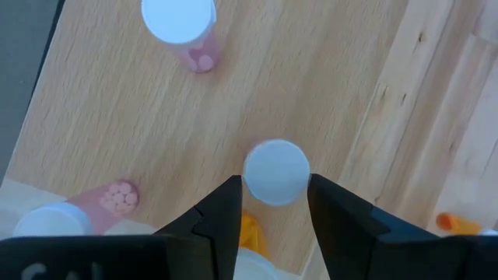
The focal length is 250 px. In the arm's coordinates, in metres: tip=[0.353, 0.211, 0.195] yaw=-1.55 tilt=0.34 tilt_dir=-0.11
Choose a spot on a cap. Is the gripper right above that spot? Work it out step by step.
Cap: pixel (277, 171)
Spot straight below the gripper: (274, 186)
Error right in the image ≈ -0.001 m
Error up in the image ≈ 0.008 m
Image right, in the arm's axes = (cos(yaw), sin(yaw)) = (cos(-1.55), sin(-1.55)) = (0.021, -1.000)
Image up, in the arm's axes = (-sin(yaw), cos(yaw)) = (1.000, 0.021)
Move = error right × image right + error up × image up = -0.001 × (0.021, -1.000) + 0.008 × (1.000, 0.021) = (0.008, 0.001) m
New position = tip + move = (0.353, 0.211) + (0.008, 0.001) = (0.361, 0.212) m
Length of the move = √(0.008² + 0.001²) = 0.008 m
Lined up (within 0.02 m)? 0.008 < 0.02, so yes
